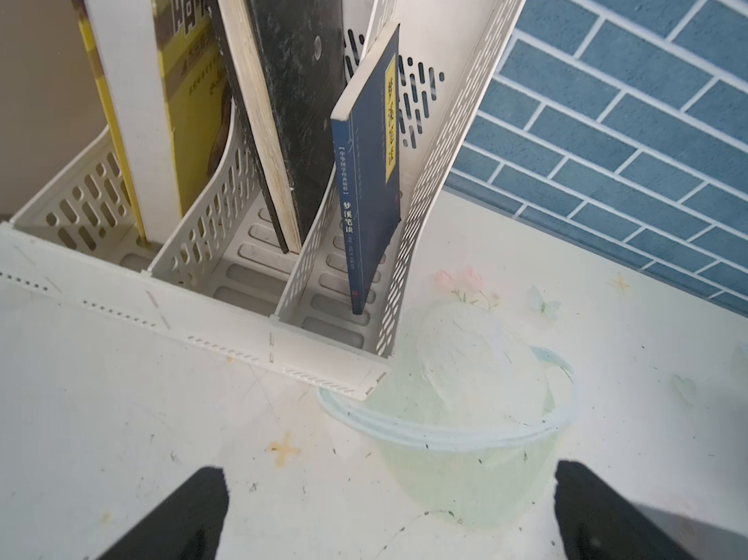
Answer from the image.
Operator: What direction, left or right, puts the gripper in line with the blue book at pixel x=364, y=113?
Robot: left
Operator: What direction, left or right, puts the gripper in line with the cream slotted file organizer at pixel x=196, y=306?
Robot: left
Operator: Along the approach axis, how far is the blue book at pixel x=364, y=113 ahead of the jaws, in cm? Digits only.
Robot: 16.8
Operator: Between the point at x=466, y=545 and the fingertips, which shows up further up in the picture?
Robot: The fingertips
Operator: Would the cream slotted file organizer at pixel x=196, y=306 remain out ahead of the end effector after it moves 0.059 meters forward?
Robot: Yep
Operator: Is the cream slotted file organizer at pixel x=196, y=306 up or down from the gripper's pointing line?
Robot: down
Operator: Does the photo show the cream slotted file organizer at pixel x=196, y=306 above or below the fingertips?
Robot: Above
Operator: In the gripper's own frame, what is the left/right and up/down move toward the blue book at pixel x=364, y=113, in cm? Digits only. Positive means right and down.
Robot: (-1.5, -7.4)
